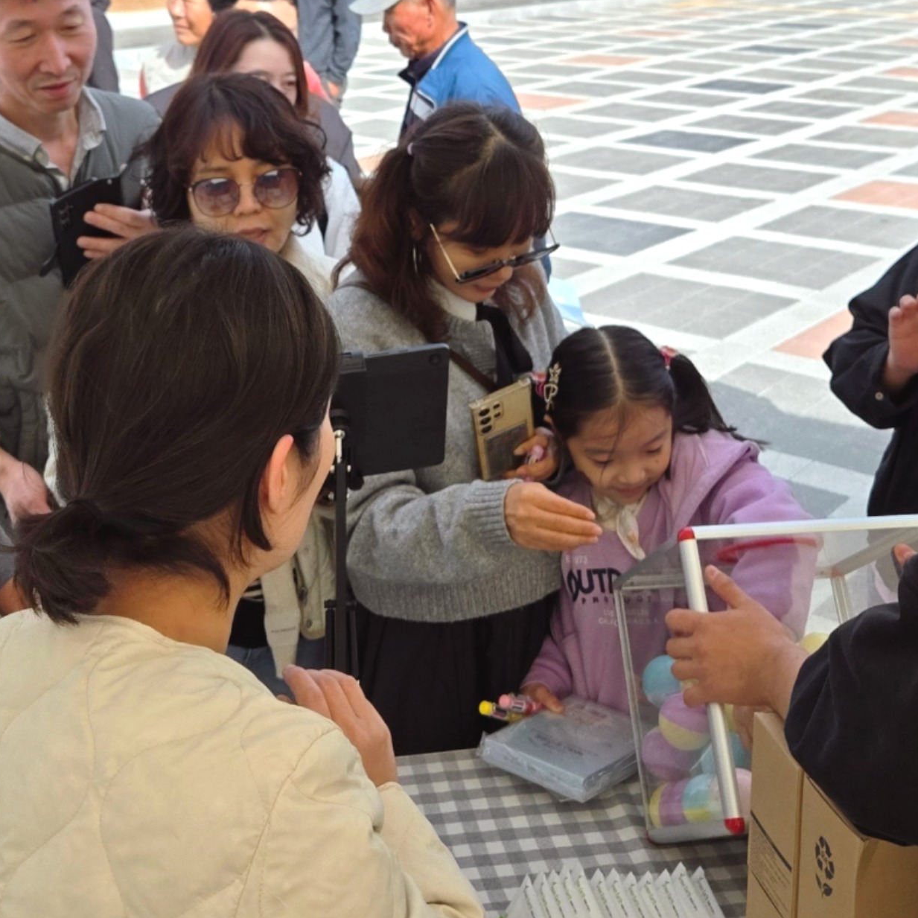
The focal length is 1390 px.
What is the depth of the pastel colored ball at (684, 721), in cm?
169.6
